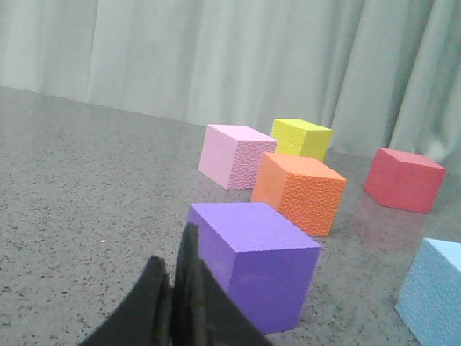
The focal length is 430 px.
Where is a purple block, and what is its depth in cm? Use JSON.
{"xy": [261, 258], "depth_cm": 23.6}
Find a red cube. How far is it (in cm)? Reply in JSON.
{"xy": [403, 180], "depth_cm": 52.5}
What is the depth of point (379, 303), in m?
0.32
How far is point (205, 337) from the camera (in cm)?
7.8
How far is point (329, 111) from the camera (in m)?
0.77
